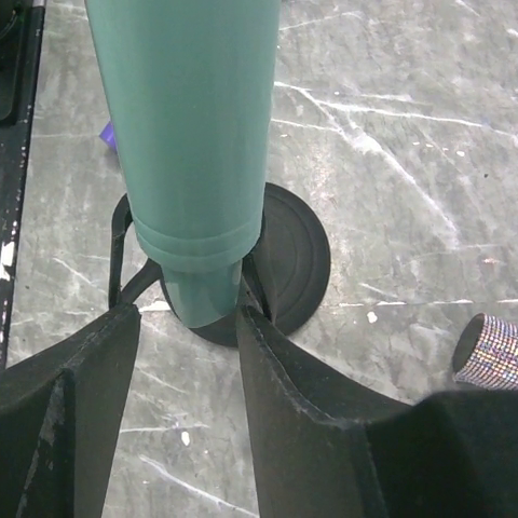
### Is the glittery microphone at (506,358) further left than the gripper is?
No

